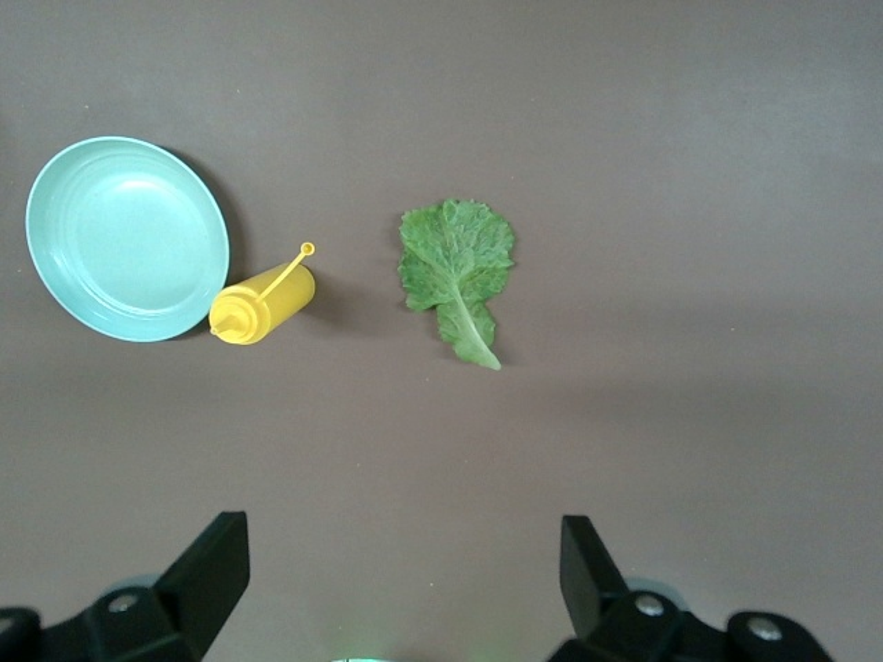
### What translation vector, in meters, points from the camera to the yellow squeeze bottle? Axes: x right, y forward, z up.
(-0.145, 0.402, 0.020)

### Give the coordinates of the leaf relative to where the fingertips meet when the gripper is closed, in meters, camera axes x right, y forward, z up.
(0.021, 0.354, 0.128)

